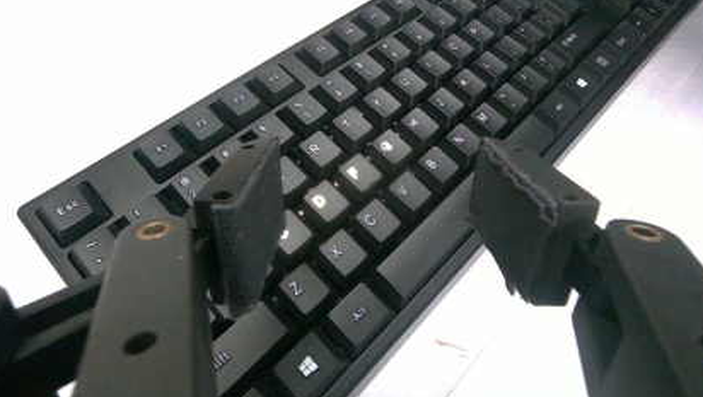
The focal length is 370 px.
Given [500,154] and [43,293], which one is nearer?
[500,154]

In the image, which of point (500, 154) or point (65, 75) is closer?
point (500, 154)

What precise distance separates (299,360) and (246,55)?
158mm

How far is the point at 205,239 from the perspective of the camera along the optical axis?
7.9 centimetres

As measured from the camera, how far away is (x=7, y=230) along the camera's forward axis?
0.478ft

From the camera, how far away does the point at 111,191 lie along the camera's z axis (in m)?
0.139

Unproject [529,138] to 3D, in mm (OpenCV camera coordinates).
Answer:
(82, -28, 170)

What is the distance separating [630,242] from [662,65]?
0.767 ft

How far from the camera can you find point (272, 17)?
0.706 ft

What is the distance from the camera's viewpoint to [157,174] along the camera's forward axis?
0.142 meters

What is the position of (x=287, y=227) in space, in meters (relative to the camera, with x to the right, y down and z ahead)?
(-0.024, 0.011, 0.137)

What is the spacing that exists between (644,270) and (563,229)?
0.016 metres

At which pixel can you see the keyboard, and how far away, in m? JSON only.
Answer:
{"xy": [393, 155], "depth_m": 0.155}

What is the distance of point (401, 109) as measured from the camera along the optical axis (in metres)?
0.169

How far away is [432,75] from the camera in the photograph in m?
0.178

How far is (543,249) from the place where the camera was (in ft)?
0.262

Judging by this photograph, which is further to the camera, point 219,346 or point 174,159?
point 174,159

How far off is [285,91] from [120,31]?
0.359 ft
